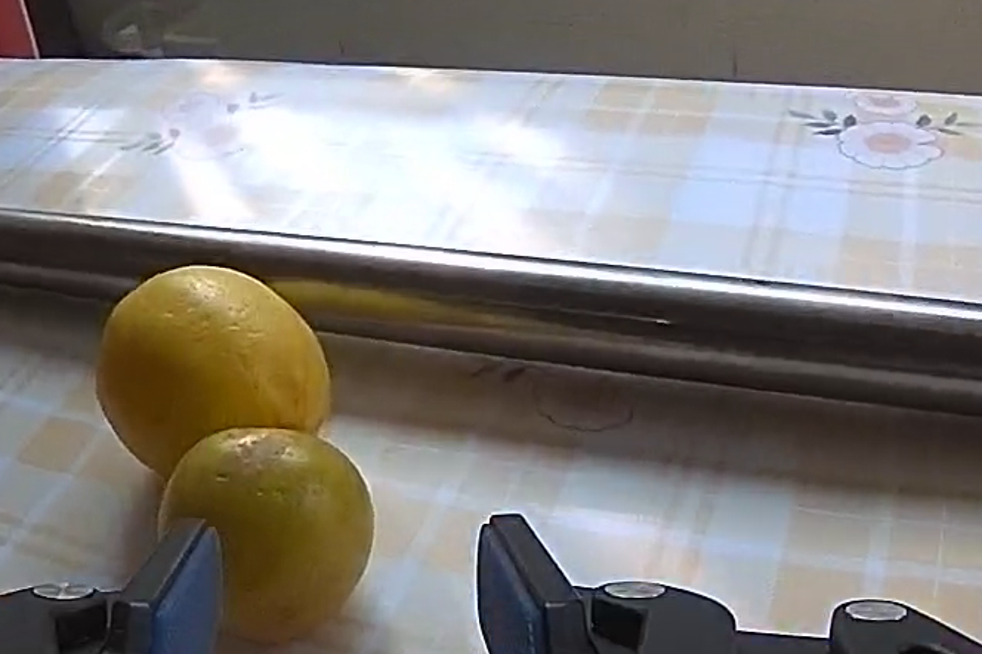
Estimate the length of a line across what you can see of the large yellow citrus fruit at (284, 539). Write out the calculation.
Real size ≈ 4.6 cm
Endpoints: (217, 434), (333, 614)
Apparent size = √((333 - 217)² + (614 - 434)²) = 214 px
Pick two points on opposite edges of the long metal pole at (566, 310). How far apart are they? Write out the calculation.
Real size ≈ 2.7 cm
Endpoints: (561, 363), (572, 262)
Apparent size = √((572 - 561)² + (363 - 262)²) = 102 px
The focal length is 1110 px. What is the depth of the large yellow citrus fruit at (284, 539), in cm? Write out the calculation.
Depth = focal length · real size / apparent size = 1110 · 4.6 / 214 = 23.9 cm
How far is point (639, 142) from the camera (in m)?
0.40
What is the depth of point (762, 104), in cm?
40.4
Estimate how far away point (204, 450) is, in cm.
23.5
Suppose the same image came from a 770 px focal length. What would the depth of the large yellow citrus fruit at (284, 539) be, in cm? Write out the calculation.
Depth = focal length · real size / apparent size = 770 · 4.6 / 214 = 16.6 cm
